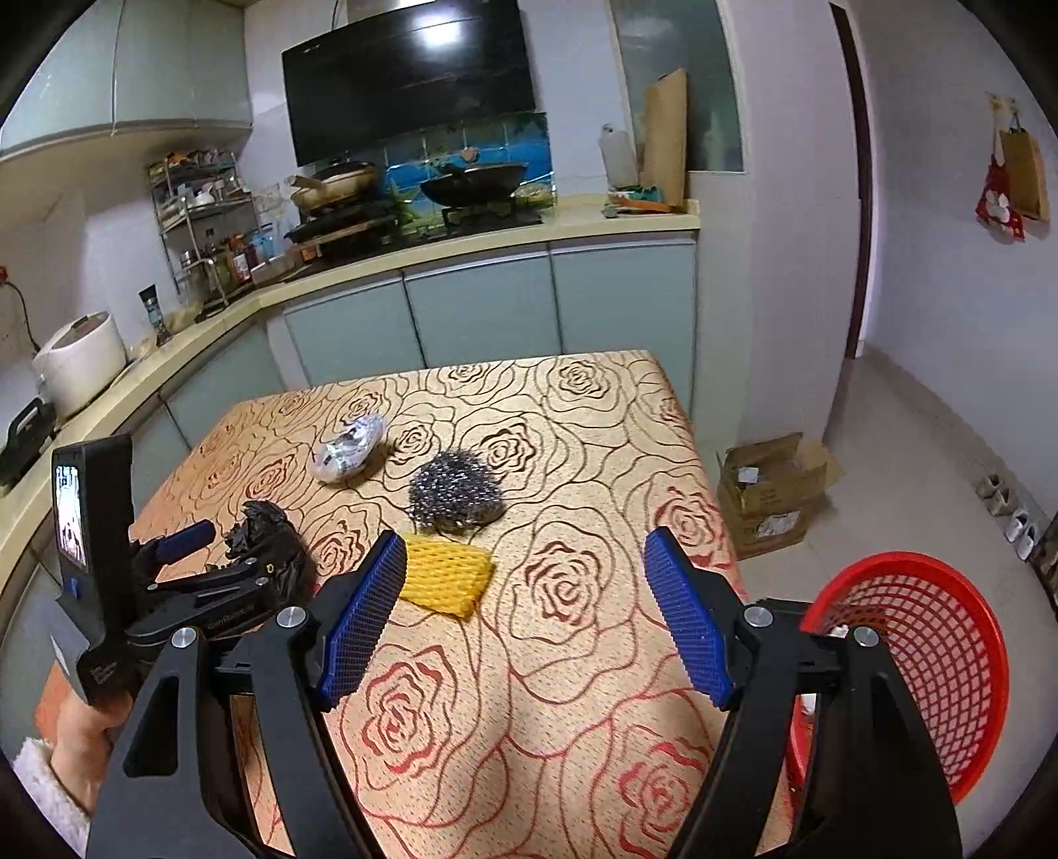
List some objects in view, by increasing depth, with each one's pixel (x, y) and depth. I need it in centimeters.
yellow sponge: [444, 575], 23.6 cm
clear plastic bag: [338, 459], 32.6 cm
cardboard box: [795, 473], 81.9 cm
brown paper bag: [664, 150], 83.8 cm
black wok: [477, 185], 94.3 cm

